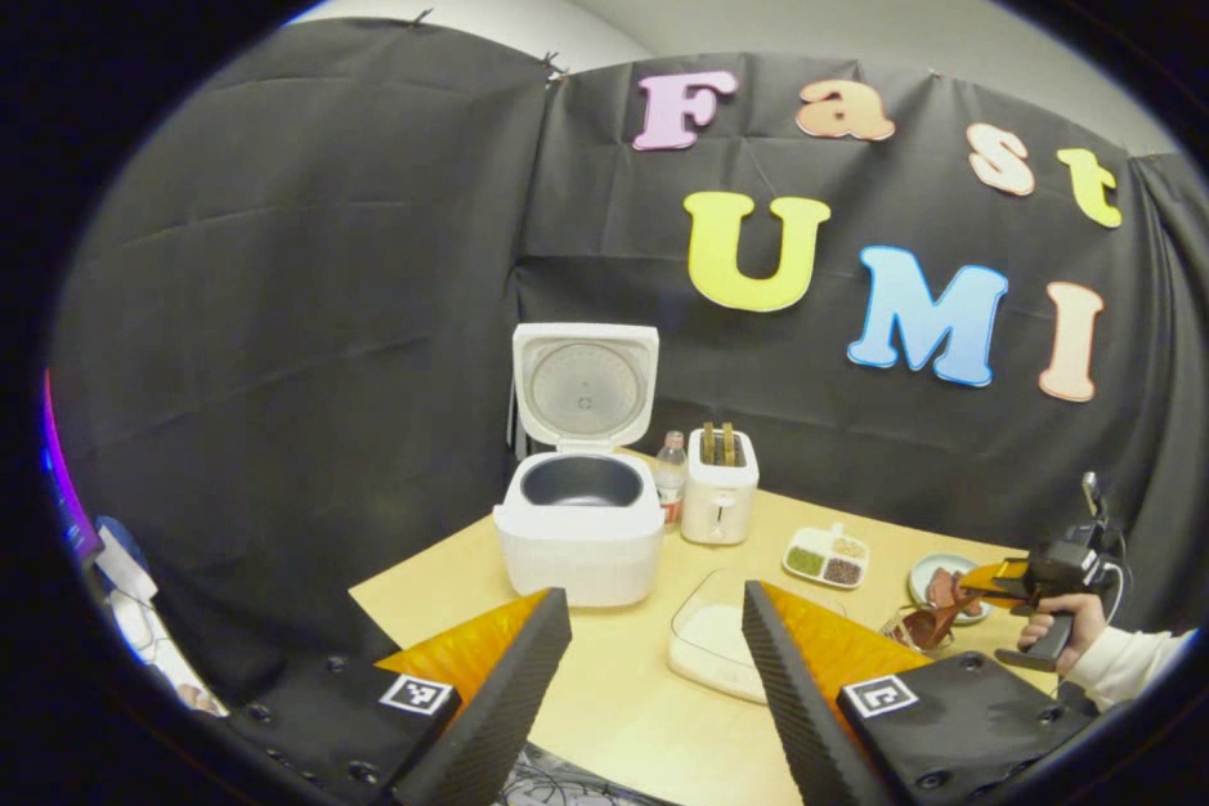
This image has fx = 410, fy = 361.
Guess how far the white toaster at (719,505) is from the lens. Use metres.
0.756 meters
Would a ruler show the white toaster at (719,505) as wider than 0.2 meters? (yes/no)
no
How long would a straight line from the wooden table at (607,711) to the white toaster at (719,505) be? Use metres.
0.469 meters
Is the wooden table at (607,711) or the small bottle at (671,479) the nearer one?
the wooden table
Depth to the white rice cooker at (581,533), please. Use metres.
0.533 meters
